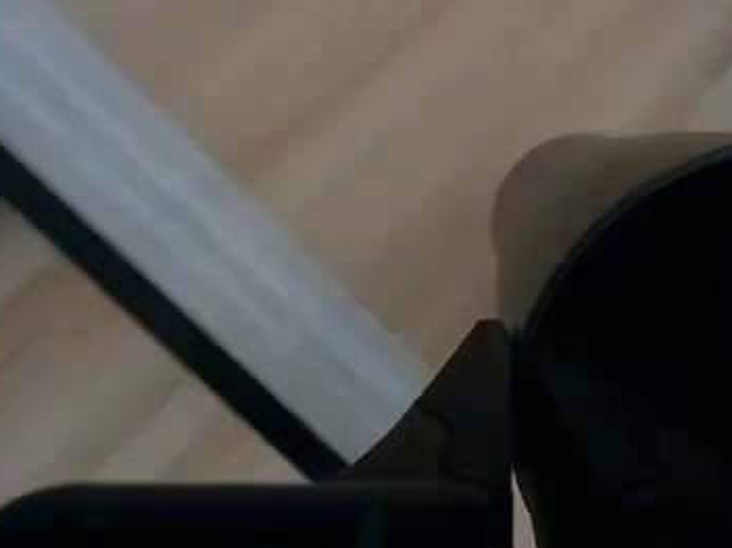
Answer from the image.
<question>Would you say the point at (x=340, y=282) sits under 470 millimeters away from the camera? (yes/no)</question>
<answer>Yes.</answer>
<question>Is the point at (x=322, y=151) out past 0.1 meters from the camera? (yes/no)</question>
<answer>Yes.</answer>
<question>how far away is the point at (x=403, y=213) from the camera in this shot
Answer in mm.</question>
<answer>It's 240 millimeters away.</answer>
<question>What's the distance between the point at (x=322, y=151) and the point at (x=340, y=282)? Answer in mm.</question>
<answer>Straight line: 47 millimeters.</answer>
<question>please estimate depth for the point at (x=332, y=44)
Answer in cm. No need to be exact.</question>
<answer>Roughly 24 centimeters.</answer>
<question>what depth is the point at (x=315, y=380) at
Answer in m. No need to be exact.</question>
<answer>Looks like 0.23 meters.</answer>
